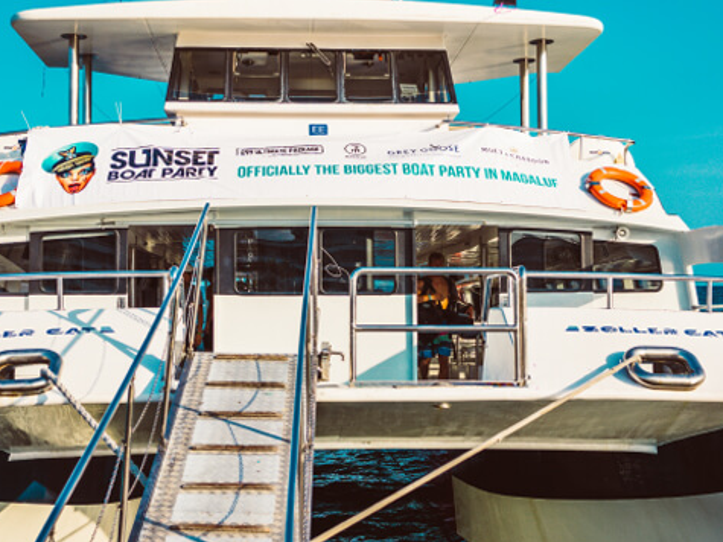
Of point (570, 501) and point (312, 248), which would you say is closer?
point (312, 248)

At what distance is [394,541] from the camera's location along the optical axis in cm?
1186

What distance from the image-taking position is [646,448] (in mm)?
7004

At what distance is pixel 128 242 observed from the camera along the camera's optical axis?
319 inches

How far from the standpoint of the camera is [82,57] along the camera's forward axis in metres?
10.7

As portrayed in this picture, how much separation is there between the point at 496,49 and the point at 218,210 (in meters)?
4.55

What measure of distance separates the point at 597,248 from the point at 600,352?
10.4 feet

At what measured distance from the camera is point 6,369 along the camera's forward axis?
18.9 feet

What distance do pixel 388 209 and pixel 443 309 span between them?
48.7 inches

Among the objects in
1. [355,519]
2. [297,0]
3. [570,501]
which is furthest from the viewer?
[297,0]

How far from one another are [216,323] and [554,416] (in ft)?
9.91

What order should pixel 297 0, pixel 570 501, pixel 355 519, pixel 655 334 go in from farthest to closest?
1. pixel 297 0
2. pixel 570 501
3. pixel 655 334
4. pixel 355 519

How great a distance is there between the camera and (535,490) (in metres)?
7.76

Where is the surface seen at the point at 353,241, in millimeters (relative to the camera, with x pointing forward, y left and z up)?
(7965, 68, 266)

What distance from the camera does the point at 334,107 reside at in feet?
30.0

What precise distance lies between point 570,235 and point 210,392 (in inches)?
166

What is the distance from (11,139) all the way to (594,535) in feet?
21.8

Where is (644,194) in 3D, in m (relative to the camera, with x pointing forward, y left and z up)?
(8.45, -2.66, 0.73)

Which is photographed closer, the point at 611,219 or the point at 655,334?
the point at 655,334

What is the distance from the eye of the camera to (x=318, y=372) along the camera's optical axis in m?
6.03

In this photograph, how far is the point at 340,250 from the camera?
313 inches

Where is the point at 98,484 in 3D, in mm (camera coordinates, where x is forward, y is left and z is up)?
(7185, 2124, -1724)

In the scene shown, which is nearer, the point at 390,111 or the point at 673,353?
the point at 673,353
